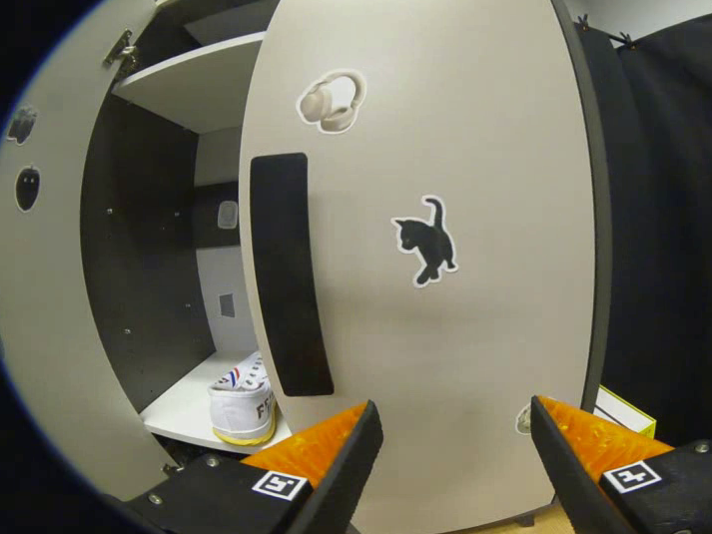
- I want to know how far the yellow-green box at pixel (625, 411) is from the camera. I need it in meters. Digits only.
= 0.244
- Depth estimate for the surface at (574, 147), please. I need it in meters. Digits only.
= 0.193
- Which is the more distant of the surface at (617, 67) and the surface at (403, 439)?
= surface at (617, 67)
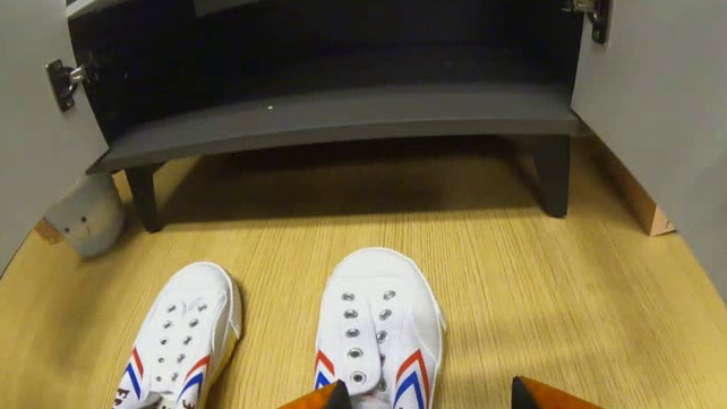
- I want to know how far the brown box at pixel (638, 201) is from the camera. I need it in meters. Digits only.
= 0.292
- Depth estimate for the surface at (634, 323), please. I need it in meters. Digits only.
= 0.208
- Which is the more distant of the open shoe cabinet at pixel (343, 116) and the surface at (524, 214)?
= surface at (524, 214)
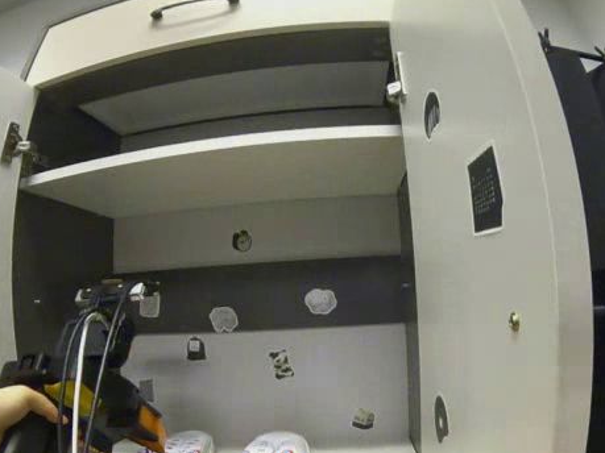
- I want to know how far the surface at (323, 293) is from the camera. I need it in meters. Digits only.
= 0.628
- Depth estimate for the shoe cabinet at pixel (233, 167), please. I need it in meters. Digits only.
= 0.494
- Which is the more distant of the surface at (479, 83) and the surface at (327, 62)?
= surface at (327, 62)
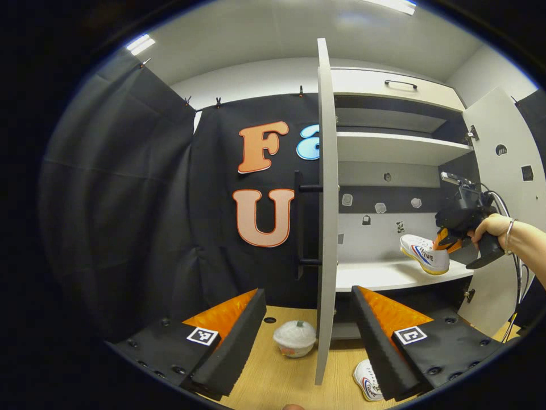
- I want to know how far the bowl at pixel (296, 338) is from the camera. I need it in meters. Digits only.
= 0.406
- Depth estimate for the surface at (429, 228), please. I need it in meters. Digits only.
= 0.588
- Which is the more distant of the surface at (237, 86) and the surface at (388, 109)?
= surface at (237, 86)
